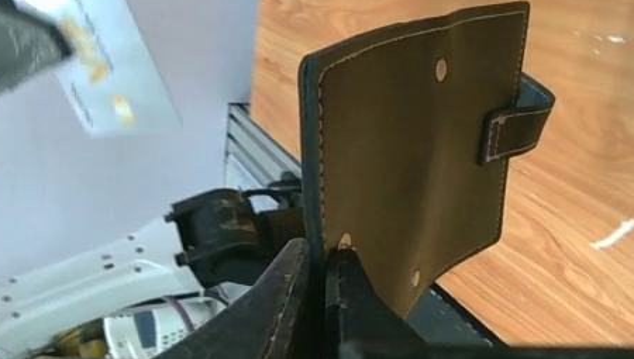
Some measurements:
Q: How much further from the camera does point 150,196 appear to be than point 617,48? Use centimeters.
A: roughly 56.5 centimetres
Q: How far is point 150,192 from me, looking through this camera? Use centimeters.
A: roughly 87.7 centimetres
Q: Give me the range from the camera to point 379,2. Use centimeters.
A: roughly 51.6 centimetres
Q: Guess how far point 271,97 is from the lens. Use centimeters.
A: roughly 74.4 centimetres
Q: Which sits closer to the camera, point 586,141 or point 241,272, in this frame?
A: point 586,141
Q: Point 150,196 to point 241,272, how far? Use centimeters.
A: roughly 37.3 centimetres
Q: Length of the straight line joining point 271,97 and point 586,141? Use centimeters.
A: roughly 46.5 centimetres
